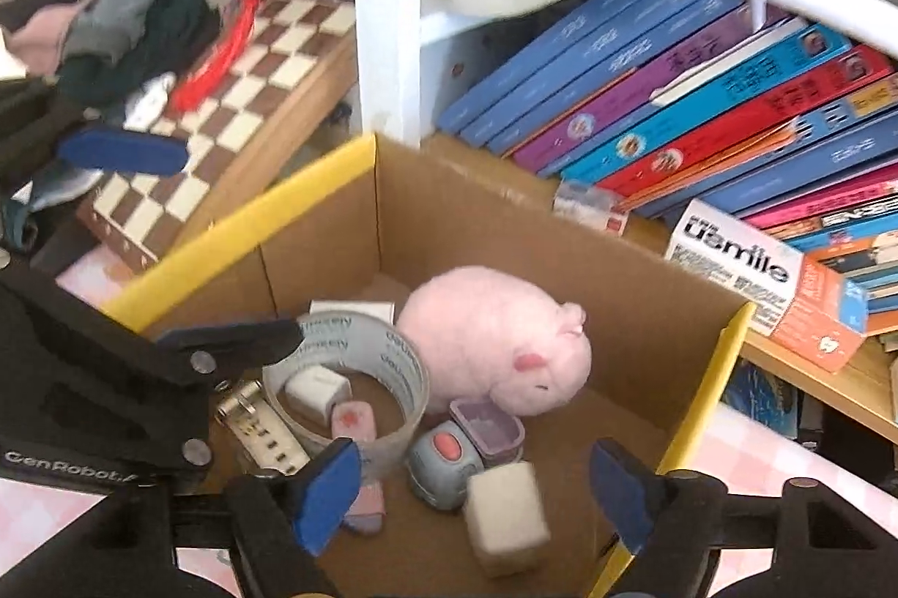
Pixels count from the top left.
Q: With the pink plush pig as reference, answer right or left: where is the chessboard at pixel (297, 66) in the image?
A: left
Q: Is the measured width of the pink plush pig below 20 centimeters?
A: yes
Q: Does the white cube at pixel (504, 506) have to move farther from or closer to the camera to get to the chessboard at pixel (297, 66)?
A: farther
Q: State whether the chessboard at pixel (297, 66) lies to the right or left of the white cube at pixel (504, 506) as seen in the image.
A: left
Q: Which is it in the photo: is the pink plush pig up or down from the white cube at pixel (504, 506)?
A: up
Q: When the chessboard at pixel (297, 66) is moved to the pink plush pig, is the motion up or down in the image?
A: down
